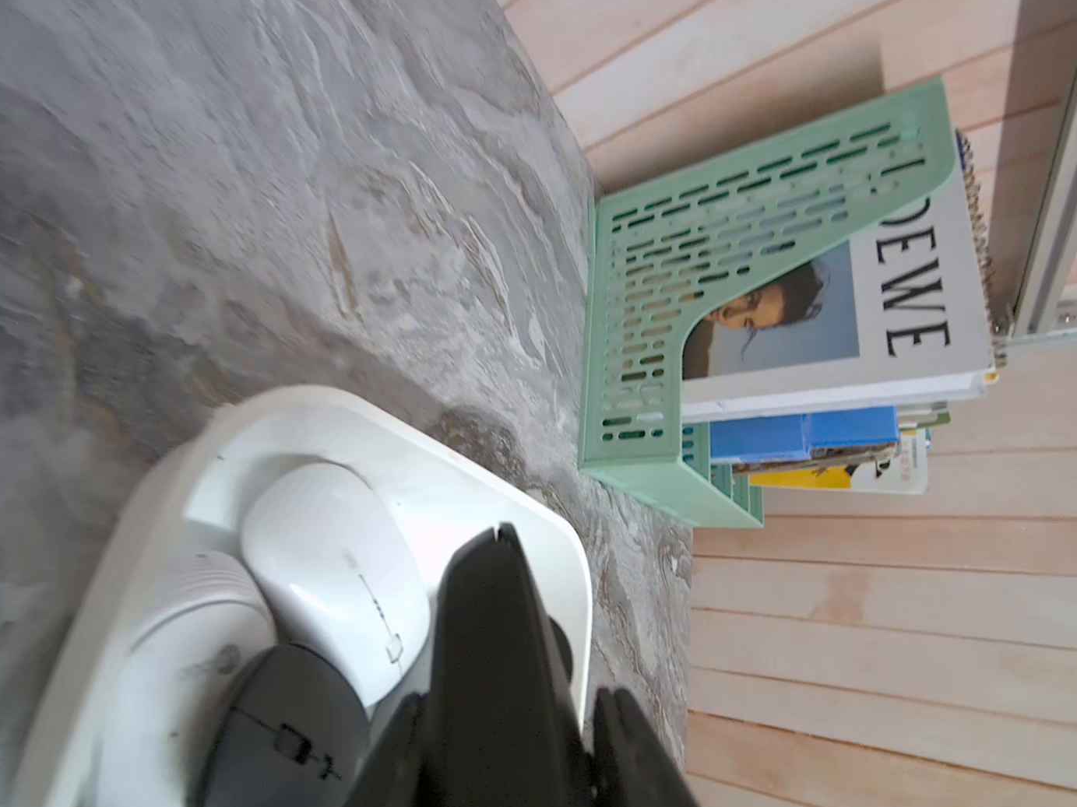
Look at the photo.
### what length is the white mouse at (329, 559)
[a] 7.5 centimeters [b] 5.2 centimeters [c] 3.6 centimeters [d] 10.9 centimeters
d

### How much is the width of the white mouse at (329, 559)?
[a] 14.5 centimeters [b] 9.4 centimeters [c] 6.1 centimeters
c

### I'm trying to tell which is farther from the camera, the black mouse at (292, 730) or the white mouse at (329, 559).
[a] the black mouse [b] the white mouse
b

